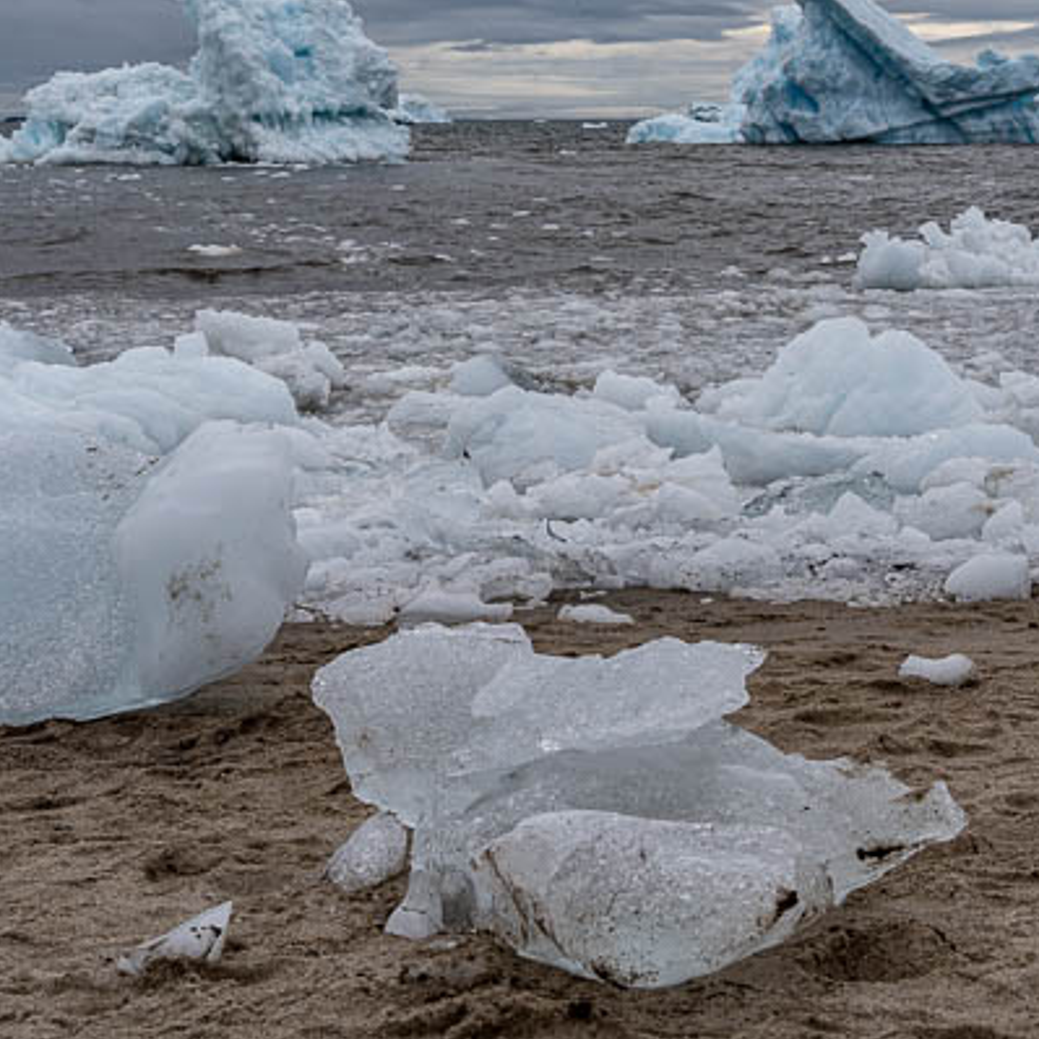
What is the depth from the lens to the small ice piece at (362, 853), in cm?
240.4
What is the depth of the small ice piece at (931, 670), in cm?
340.6
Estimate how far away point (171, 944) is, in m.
2.139
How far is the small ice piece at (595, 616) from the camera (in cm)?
414.1
